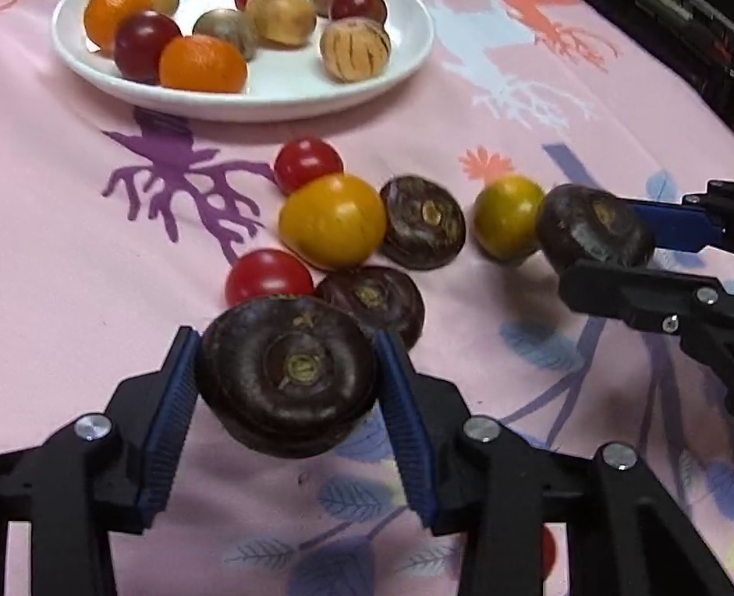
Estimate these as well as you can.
Prompt: What's the depth to the dark brown round fruit at (292, 383) in cm? A rough figure will do.
Response: 10

Prompt: How far does the camera sit from the orange-yellow fruit at (333, 220) in cm? A rough figure will do.
Response: 18

Prompt: What's nearer the camera in this picture, the point at (48, 542) or the white oval plate at (288, 74)?
Response: point at (48, 542)

Prompt: How far does the point at (480, 159) lie from the point of view of this shot in cm? A rough figure will do.
Response: 26

Prompt: How far away from the viewer does the point at (10, 364) sit in cm? A rough figure will do.
Response: 14

Prompt: In this picture, how far from the camera is the point at (450, 375) in cm? A rough figure will do.
Response: 19

